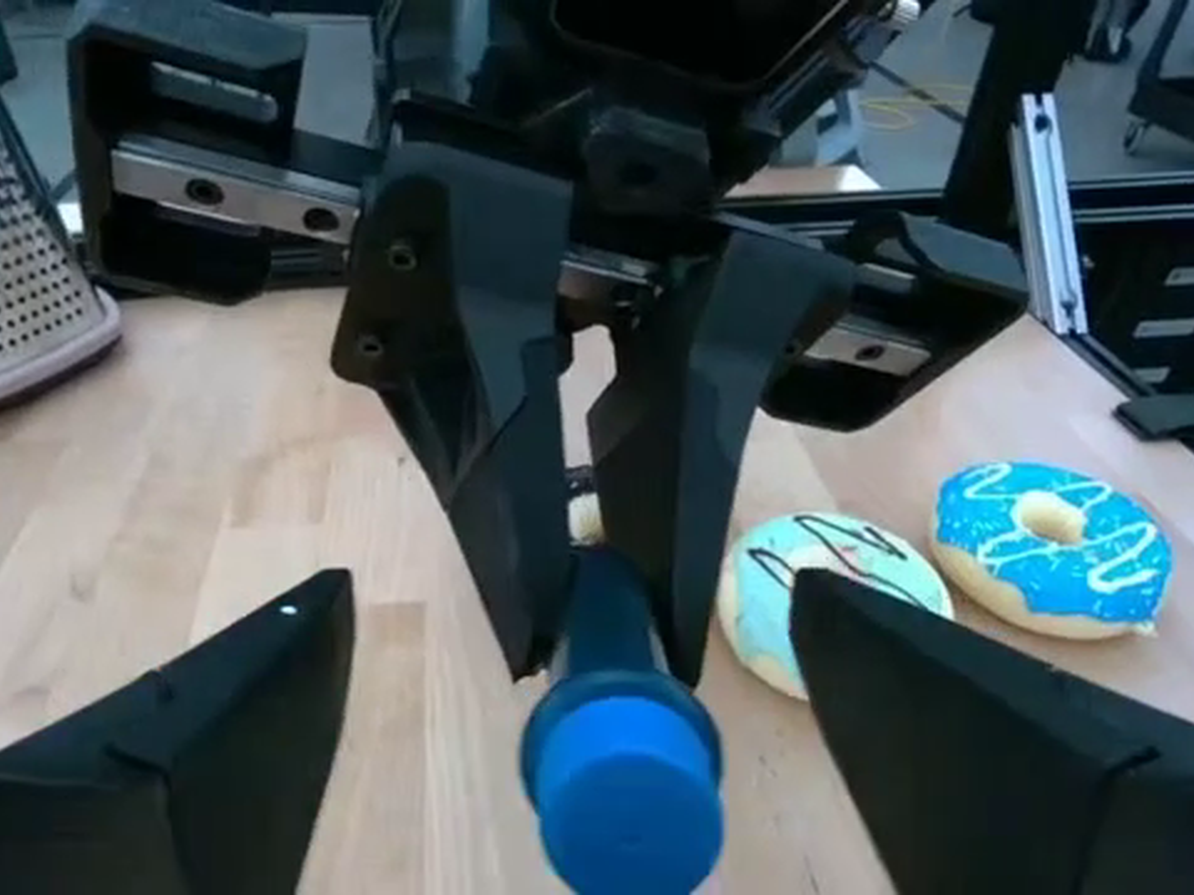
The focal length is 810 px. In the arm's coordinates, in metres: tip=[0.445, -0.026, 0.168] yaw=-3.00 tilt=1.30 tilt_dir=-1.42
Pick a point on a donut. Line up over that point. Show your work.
Donut: pixel (1050, 548)
Going straight down, the gripper lands at: (570, 610)
Offset right in the image: about 0.194 m
Offset up in the image: about 0.147 m
Image right, in the arm's axes = (cos(yaw), sin(yaw)) = (cos(-3.00), sin(-3.00)) = (-0.990, -0.141)
Image up, in the arm's axes = (-sin(yaw), cos(yaw)) = (0.141, -0.990)
Move = offset right * image right + offset up * image up = 0.194 * (-0.990, -0.141) + 0.147 * (0.141, -0.990) = (-0.171, -0.173) m
Goal = tip + move = (0.445, -0.026) + (-0.171, -0.173) = (0.274, -0.199) m
Length of the move = sqrt((-0.171)^2 + (-0.173)^2) = 0.243 m
Lined up before the move (within 0.02 m)? 0.243 >= 0.02, so no
